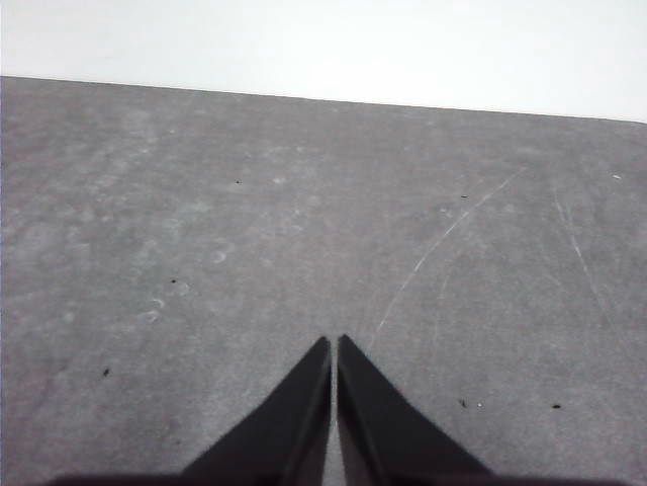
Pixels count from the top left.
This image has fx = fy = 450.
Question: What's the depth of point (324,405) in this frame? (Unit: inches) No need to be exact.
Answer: 4

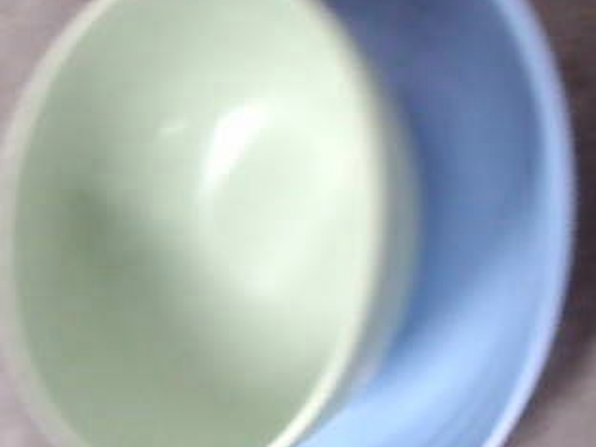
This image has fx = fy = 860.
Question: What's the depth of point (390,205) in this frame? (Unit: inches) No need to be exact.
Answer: 8

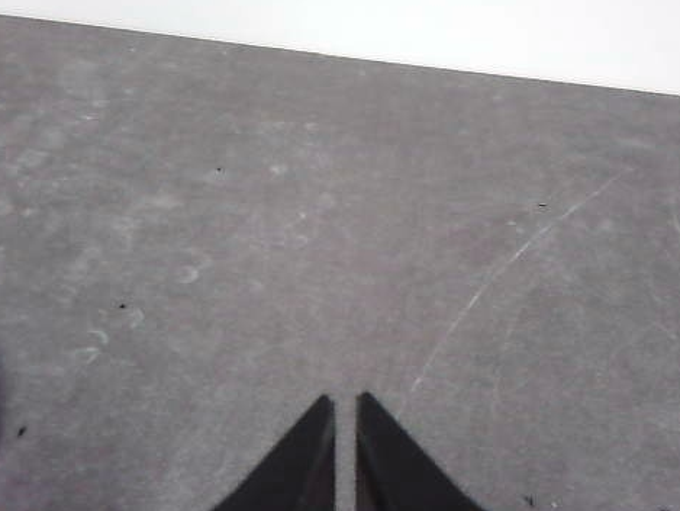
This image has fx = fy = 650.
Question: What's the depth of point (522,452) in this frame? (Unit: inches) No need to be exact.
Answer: 11

